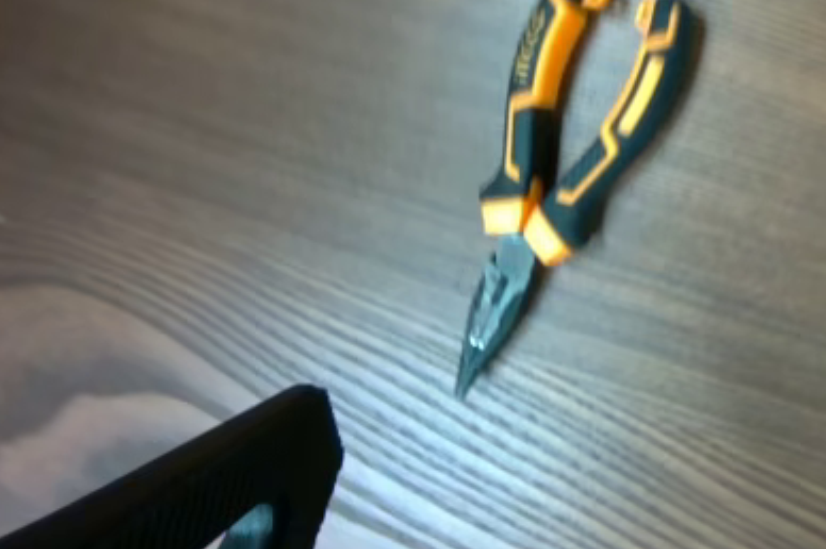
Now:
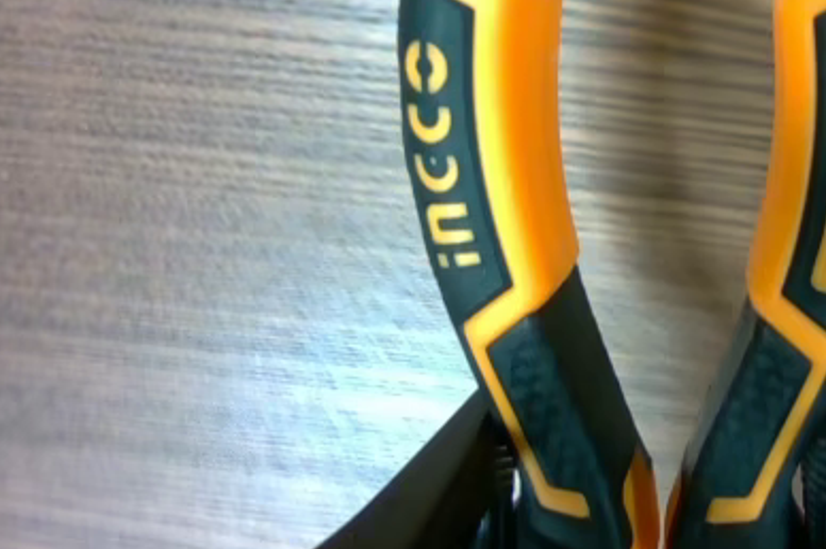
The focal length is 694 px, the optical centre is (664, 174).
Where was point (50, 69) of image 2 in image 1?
[412, 55]
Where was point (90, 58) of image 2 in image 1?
[433, 53]
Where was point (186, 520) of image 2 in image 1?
[396, 312]
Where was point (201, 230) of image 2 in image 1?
[458, 149]
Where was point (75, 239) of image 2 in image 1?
[394, 141]
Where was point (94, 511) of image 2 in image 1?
[350, 296]
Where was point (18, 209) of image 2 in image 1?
[372, 121]
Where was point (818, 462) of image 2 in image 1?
on the gripper
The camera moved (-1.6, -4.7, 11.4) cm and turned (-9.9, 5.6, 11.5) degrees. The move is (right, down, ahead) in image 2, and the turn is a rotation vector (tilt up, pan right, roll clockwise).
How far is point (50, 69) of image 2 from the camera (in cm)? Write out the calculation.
Match in image 1: (412, 55)
Lens distortion: too large to triangulate
Depth by eye ≈ 13.2 cm
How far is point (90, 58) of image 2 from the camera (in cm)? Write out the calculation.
Match in image 1: (433, 53)
Lens distortion: too large to triangulate
Depth by eye ≈ 13.2 cm
